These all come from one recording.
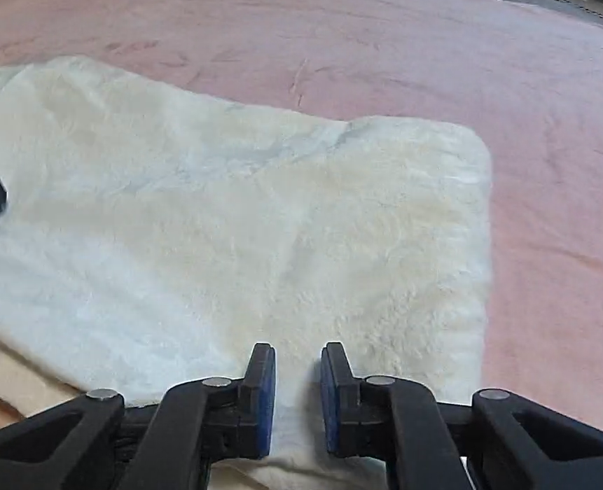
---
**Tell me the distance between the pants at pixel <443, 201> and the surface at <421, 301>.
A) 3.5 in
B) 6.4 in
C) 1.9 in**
C)

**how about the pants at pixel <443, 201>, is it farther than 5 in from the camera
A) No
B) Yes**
B)

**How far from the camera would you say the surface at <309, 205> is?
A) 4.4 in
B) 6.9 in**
B)

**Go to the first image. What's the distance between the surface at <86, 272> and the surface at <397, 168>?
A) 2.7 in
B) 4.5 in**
B)

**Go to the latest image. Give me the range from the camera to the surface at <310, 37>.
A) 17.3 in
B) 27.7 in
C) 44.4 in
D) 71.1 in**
A)

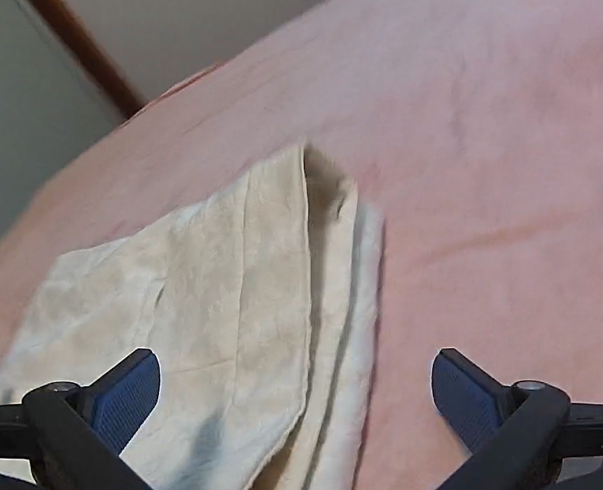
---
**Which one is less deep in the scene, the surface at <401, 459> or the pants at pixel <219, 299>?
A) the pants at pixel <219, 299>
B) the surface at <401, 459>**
B)

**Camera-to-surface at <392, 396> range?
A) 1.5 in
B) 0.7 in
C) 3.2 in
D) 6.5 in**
D)

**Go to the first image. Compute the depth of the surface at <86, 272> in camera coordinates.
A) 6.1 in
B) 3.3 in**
A)

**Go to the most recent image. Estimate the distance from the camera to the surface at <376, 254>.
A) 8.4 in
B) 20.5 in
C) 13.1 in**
A)

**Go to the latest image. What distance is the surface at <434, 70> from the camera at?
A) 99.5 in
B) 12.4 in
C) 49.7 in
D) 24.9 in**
B)

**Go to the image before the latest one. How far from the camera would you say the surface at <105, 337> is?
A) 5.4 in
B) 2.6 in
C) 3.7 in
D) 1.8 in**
A)

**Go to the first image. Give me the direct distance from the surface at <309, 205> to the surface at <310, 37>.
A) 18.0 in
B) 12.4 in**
B)

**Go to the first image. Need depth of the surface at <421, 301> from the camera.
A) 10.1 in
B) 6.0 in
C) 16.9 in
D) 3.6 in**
B)

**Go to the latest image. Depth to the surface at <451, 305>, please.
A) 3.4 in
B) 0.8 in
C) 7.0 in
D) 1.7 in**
C)

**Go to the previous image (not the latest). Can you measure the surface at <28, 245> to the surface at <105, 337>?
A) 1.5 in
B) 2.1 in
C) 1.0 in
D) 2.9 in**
B)

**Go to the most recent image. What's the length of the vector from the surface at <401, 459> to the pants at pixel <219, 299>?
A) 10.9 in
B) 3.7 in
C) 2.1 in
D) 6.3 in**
B)

